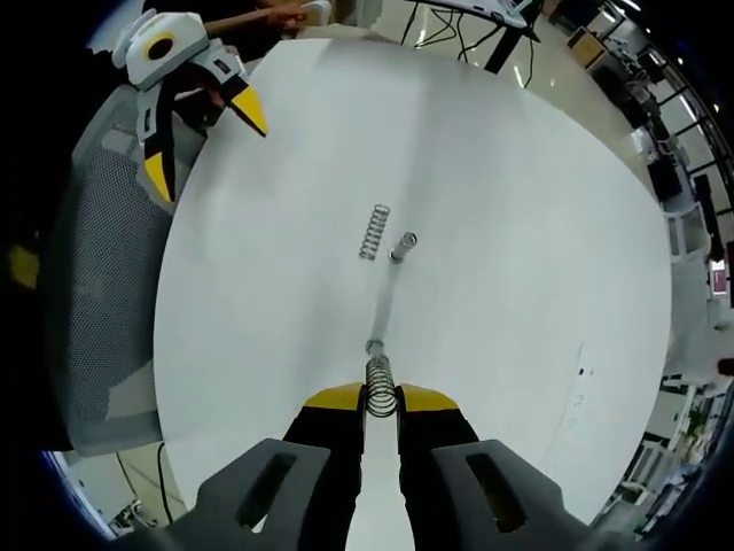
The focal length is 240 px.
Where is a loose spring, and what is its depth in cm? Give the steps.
Location: (375, 230)
Edge pixels: (365, 259), (383, 205)
Apparent size = √((383 - 365)² + (259 - 205)²) = 57 px
Actual size ≈ 5.7 cm
Depth = focal length · actual size / apparent size = 240 · 5.7 / 57 = 24.0 cm
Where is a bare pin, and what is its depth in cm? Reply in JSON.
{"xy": [401, 246], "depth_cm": 18.0}
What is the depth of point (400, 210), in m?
0.236
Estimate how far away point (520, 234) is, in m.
0.247
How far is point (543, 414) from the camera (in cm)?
23.1
